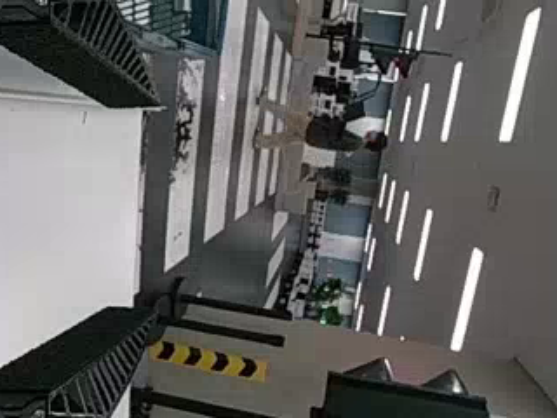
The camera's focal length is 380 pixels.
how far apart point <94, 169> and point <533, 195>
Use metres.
3.451

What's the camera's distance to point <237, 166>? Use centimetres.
402.5

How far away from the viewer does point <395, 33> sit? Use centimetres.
1385.7

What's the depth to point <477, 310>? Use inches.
147.6

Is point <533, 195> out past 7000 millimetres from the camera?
no

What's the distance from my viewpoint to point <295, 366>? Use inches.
101.9

